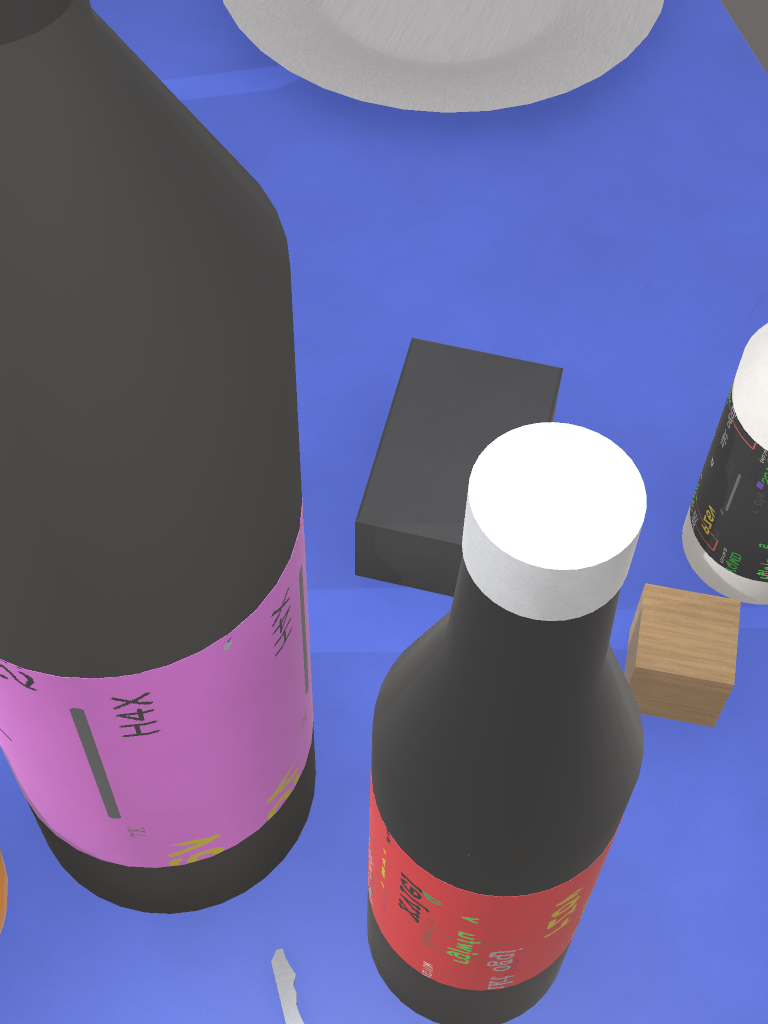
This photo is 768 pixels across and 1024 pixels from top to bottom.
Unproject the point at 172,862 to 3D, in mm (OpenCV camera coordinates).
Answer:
(-58, 97, 405)

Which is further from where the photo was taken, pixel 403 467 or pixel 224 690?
pixel 403 467

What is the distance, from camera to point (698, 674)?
45.3 cm

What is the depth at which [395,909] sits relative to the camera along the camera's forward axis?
0.368m

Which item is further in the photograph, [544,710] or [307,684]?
[307,684]

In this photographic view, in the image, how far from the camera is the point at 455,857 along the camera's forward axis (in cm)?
31.4

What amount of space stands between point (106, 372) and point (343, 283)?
0.347m

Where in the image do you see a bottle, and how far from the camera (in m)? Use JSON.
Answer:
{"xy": [507, 735], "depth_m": 0.286}

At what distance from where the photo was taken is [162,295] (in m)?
0.241

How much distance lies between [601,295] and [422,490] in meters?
0.144

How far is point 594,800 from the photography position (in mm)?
305

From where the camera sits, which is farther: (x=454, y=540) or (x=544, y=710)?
(x=454, y=540)

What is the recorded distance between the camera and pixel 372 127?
629 mm

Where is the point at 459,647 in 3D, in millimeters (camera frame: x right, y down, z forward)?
(14, 26, 279)

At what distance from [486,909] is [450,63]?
424 mm

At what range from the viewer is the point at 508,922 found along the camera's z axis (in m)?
0.343

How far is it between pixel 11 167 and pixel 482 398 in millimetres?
297

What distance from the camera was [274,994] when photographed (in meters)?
0.427
